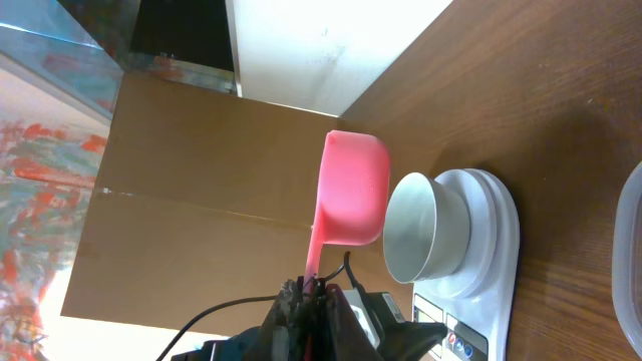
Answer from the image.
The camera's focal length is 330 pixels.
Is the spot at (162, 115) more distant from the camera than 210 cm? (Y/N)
N.
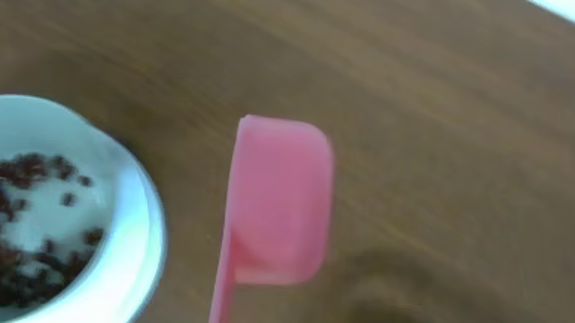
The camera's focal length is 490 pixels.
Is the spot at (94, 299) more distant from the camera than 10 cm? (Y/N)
Y.
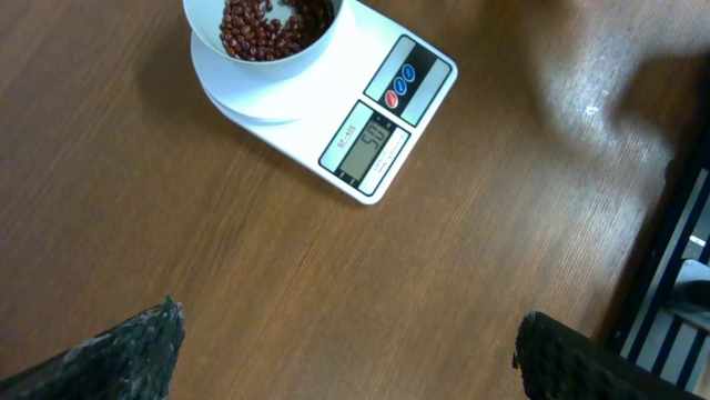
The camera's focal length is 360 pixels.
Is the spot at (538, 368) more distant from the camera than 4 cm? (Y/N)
Y.
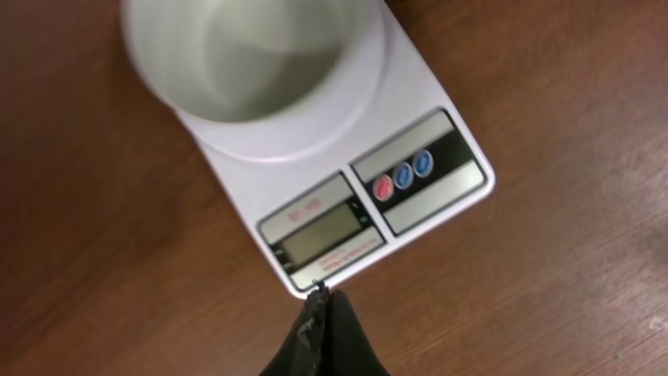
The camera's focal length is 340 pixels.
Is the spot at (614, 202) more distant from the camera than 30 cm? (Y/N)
N.
